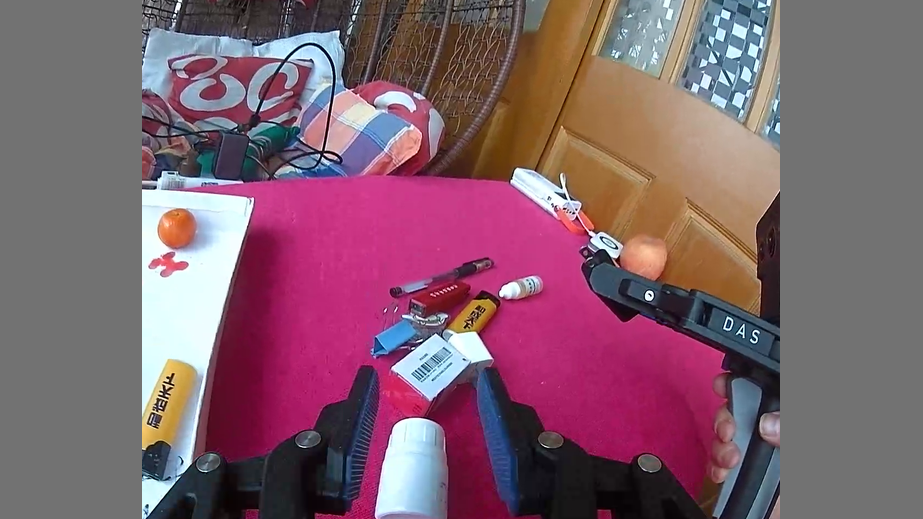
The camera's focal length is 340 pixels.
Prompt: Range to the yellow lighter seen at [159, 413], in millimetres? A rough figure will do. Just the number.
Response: 114

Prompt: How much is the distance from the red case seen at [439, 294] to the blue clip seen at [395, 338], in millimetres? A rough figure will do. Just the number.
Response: 68

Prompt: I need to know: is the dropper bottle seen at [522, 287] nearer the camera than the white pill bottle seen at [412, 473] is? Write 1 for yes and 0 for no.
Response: 0

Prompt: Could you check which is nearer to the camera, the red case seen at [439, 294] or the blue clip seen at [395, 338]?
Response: blue clip

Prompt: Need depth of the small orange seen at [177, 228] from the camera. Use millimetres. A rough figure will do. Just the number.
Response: 224

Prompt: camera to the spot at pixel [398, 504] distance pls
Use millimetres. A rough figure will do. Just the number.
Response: 124

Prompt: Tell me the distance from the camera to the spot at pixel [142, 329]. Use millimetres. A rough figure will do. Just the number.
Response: 156

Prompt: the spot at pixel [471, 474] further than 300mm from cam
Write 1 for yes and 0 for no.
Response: 0

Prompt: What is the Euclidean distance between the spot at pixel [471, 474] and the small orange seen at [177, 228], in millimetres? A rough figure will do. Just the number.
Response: 314

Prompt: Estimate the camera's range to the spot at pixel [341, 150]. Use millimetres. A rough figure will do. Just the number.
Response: 549

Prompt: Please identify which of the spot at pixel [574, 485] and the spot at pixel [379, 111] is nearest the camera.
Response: spot at pixel [574, 485]

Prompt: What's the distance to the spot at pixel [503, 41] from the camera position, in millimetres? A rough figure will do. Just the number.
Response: 620

